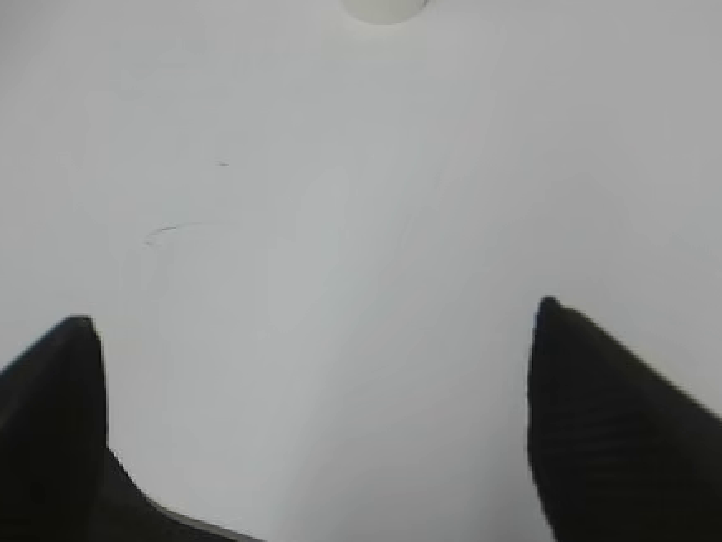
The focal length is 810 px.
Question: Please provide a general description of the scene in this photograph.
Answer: The photograph shows a mostly bare, pale surface viewed from above, with a few thin marks on its left side. Two dark gripper fingers intrude from the lower left and lower right, and part of a white object with a rounded edge is visible at the top. A dark area with a curved edge also lies at the bottom left.

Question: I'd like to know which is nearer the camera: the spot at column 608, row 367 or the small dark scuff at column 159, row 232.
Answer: The spot at column 608, row 367.

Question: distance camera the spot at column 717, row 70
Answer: ~459 millimetres.

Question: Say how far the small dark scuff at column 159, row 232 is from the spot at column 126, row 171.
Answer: ~42 millimetres.

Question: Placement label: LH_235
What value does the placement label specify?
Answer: The placement label specifies LH_235.

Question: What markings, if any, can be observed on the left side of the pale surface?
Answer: There are a few thin, dark, scratch-like marks on that part of the surface.

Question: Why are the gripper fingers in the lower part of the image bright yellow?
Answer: The gripper fingers are not bright yellow; they are black or very dark.

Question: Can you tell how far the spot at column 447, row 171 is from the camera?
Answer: ~418 millimetres.

